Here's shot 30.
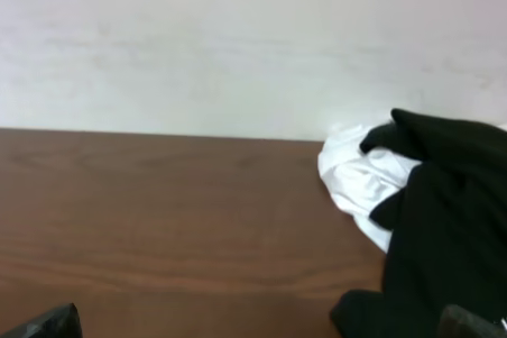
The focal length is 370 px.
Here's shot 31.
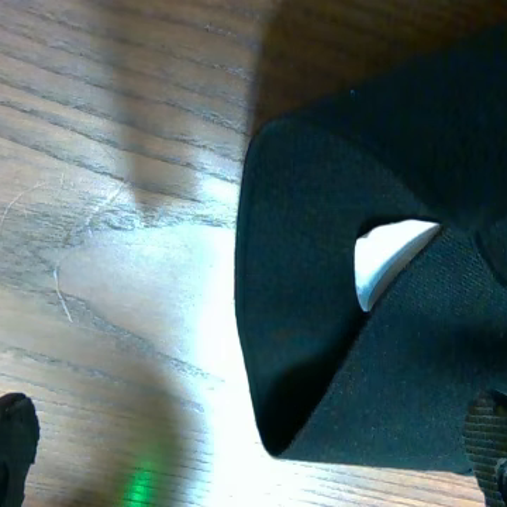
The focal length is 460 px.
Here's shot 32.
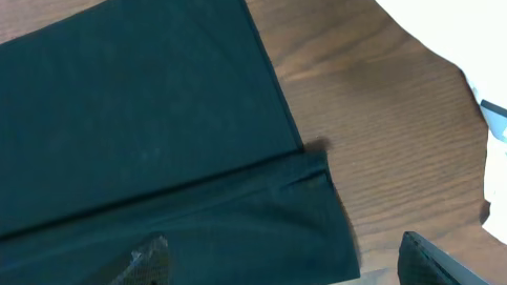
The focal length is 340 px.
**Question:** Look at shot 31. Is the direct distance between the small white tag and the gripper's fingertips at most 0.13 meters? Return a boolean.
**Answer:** true

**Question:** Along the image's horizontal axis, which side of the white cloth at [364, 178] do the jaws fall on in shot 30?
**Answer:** left

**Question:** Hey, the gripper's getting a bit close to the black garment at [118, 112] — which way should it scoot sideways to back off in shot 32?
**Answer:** right

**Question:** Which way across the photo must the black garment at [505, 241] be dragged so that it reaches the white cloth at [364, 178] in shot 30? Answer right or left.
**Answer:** left

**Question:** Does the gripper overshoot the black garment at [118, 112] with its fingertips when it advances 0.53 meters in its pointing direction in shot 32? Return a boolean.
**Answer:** true

